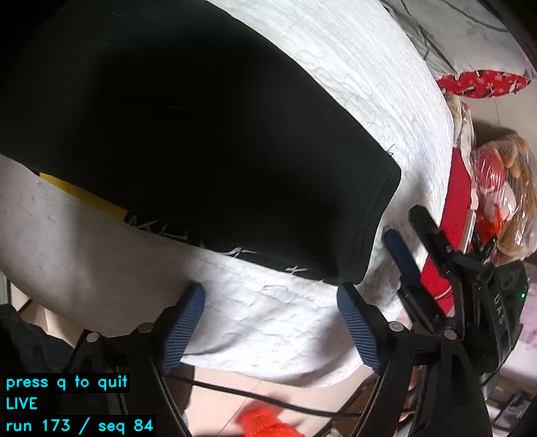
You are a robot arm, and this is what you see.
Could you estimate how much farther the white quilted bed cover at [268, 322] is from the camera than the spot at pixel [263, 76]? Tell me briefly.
Around 3.7 cm deeper.
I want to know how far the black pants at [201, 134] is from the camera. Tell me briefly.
Around 8.5 cm.
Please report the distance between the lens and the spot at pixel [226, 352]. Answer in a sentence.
It's roughly 11.8 cm from the lens.
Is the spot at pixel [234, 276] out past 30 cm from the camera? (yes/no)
No.
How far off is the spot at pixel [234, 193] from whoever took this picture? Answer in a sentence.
The camera is 9.8 cm from the spot at pixel [234, 193].
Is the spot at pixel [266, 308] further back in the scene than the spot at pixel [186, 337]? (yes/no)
Yes.
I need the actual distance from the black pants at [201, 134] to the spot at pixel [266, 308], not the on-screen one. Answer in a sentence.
They're about 10.5 cm apart.
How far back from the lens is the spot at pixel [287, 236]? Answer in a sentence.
The depth is 11.5 cm.
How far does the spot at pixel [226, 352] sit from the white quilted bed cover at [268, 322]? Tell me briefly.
Close to 3.5 cm.
